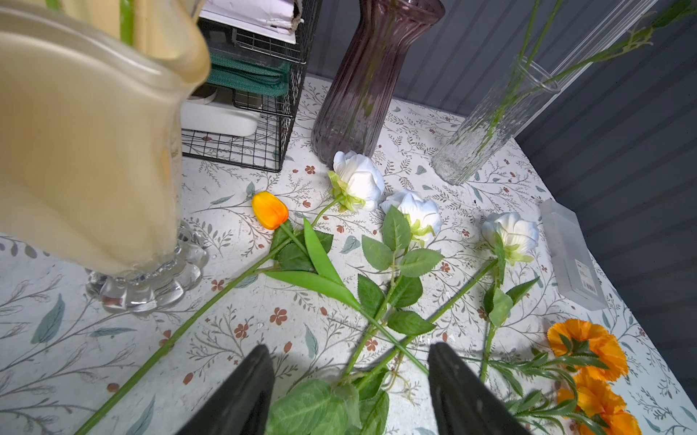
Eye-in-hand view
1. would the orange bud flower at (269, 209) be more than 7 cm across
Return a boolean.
False
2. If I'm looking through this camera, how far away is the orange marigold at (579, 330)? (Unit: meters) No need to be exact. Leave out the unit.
0.33
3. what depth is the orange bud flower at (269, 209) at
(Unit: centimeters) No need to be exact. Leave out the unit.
28
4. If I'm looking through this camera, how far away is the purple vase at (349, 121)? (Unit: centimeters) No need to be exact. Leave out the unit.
33
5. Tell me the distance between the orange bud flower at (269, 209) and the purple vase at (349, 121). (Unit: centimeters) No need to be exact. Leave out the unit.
15
